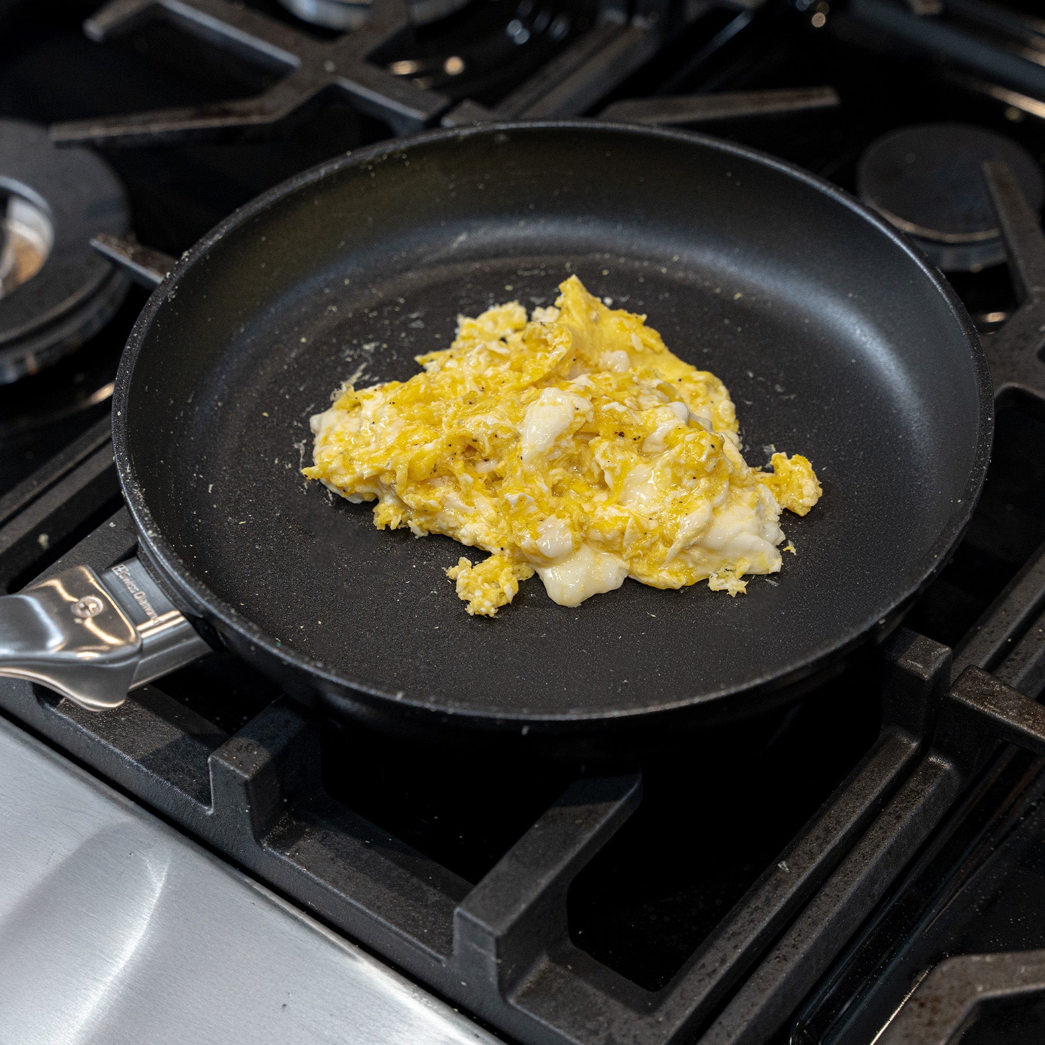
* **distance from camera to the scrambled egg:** 59.6 centimeters.
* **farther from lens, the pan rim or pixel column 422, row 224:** Pixel column 422, row 224.
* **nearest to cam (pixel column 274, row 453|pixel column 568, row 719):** Pixel column 568, row 719.
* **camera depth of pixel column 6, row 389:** 68.9 centimeters.
